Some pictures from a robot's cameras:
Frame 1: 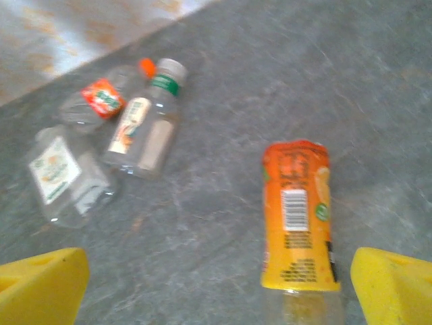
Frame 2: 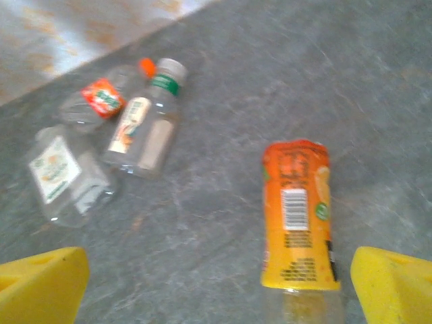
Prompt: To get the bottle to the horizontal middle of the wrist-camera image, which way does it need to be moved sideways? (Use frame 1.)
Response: right

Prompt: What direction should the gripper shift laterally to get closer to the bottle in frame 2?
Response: left

